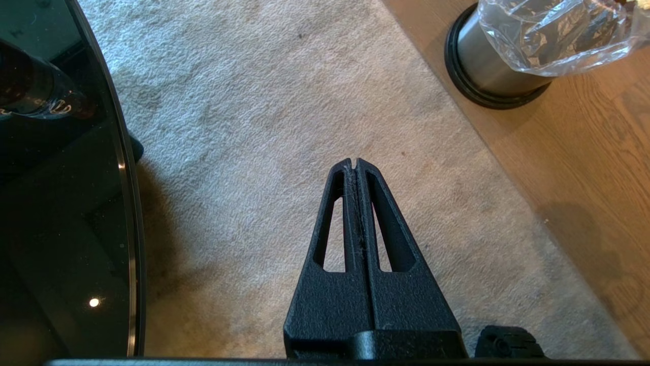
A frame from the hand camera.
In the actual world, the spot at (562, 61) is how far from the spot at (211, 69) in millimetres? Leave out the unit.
588

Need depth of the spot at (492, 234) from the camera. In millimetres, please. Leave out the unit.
657

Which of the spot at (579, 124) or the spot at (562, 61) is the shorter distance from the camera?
spot at (562, 61)

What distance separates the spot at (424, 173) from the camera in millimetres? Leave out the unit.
662

